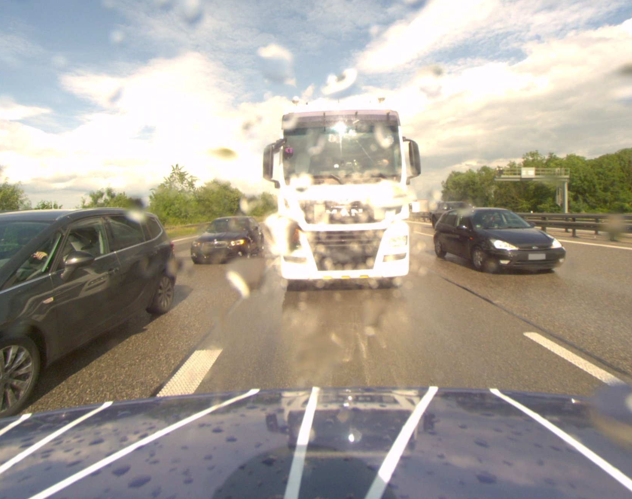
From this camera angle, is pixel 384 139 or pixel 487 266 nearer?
pixel 384 139

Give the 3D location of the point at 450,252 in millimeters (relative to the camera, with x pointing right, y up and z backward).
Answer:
(3712, -58, -9641)

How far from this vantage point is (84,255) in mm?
4342

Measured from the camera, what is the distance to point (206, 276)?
30.7 ft

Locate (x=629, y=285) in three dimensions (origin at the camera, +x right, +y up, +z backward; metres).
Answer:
(5.98, -0.67, -6.72)

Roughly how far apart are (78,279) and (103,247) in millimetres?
991

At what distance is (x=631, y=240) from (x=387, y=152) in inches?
541

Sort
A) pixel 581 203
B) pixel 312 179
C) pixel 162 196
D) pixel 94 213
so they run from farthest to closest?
pixel 581 203 → pixel 162 196 → pixel 94 213 → pixel 312 179

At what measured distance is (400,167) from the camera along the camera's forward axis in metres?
6.33

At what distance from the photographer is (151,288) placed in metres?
4.97

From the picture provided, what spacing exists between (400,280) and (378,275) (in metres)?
0.45

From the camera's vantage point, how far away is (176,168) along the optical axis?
160ft

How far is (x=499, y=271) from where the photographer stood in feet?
25.5

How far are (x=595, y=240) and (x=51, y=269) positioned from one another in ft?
60.3

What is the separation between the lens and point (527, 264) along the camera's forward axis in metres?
7.70

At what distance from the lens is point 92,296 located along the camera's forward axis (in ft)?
12.2

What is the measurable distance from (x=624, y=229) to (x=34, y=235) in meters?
16.6

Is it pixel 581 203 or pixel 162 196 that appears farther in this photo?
pixel 581 203

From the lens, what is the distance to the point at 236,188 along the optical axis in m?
63.9

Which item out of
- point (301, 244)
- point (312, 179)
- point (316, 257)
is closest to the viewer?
point (316, 257)

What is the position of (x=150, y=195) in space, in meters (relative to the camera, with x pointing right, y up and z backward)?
(-20.05, 6.60, -41.49)

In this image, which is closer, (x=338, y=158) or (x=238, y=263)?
(x=338, y=158)

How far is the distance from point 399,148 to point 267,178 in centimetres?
258
